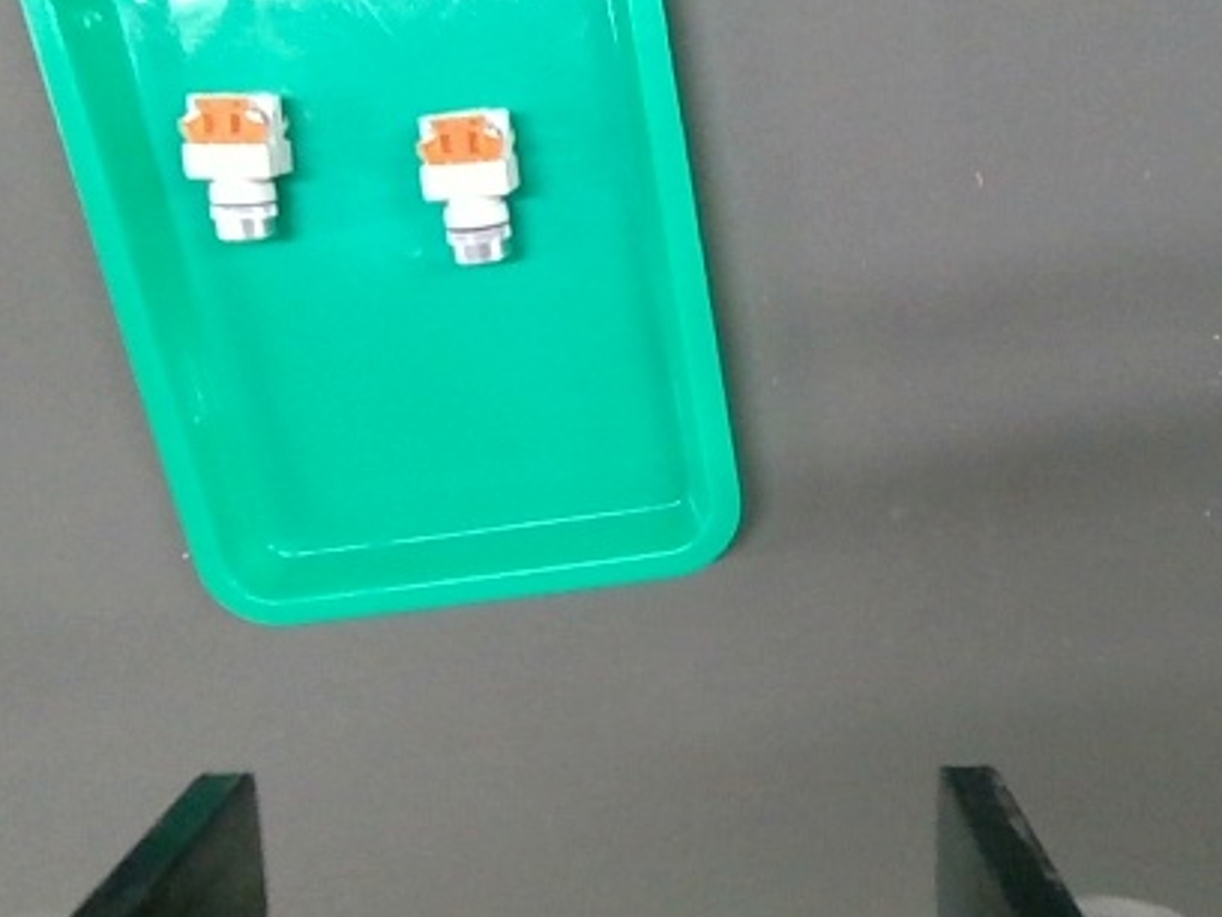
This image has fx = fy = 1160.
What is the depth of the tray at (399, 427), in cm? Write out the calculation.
Actual size ≈ 26.3 cm
Edge pixels: (105, 280), (689, 177)
Size in the image = √((689 − 105)² + (280 − 177)²) = 593 px
Depth = focal length × actual size / size in the image = 1160 × 26.3 / 593 = 51.4 cm
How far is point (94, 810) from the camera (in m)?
0.637
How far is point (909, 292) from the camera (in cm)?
52.6
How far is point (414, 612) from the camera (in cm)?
58.9
